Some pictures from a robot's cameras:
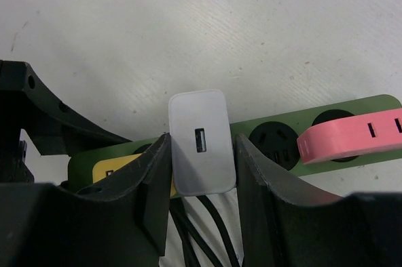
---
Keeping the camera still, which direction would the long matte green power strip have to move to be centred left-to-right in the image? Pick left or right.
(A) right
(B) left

A

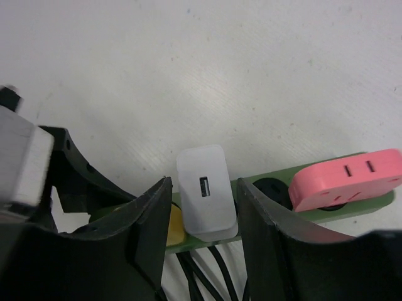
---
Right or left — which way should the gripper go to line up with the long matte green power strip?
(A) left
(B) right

B

